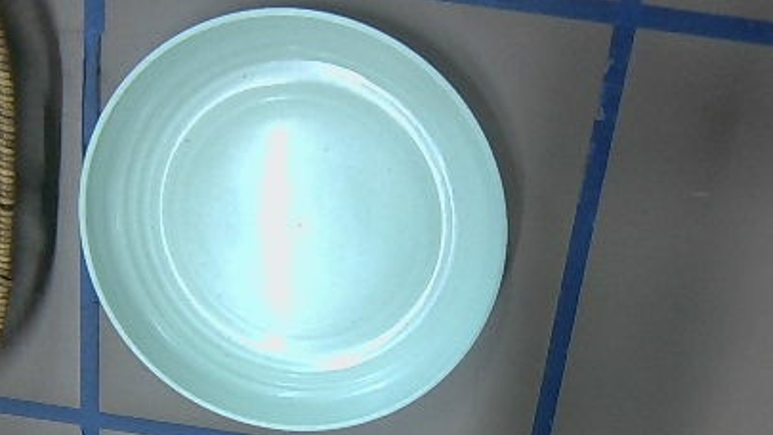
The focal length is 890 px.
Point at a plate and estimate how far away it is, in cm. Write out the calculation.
Location: (292, 220)
Opposite edges: (81, 219), (504, 219)
Apparent size = 504 − 81 = 423 px
True size ≈ 19.4 cm
Distance = focal length × true size / apparent size = 890 × 19.4 / 423 = 40.8 cm
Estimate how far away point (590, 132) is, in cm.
40.6
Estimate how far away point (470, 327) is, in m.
0.42
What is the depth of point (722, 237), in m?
0.42
